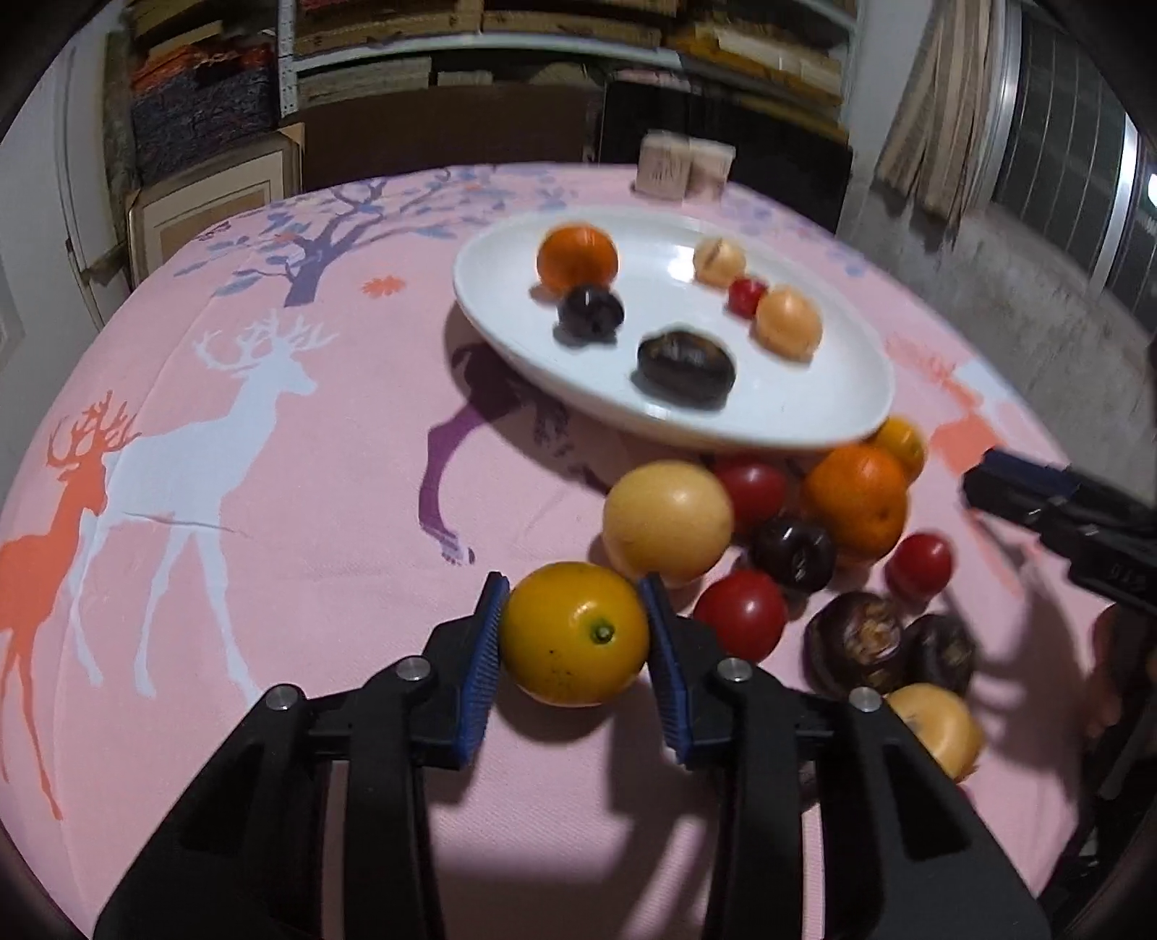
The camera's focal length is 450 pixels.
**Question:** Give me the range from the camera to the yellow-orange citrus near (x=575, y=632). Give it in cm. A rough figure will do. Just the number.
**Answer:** 9

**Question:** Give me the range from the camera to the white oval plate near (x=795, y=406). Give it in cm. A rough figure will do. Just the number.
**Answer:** 21

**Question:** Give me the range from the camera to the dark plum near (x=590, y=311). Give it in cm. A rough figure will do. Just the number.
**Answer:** 20

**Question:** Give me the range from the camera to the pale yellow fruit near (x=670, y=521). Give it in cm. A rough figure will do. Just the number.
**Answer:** 12

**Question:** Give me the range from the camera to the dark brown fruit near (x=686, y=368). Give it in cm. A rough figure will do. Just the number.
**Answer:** 18

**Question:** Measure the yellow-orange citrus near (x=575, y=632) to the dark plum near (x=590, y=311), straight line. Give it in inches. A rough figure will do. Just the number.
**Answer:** 6

